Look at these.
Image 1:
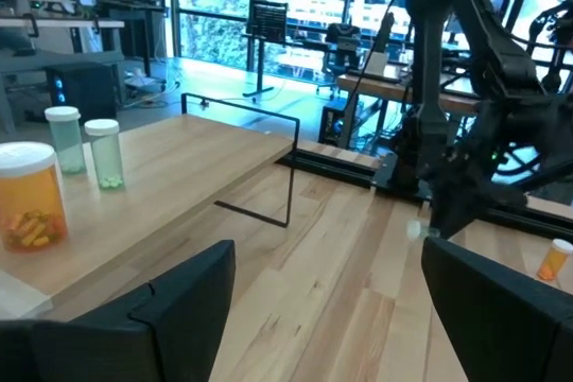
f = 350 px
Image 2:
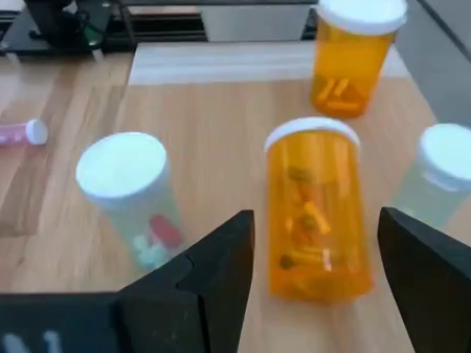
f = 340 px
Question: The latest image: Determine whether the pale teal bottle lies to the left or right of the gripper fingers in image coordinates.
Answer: right

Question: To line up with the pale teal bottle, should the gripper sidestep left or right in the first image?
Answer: left

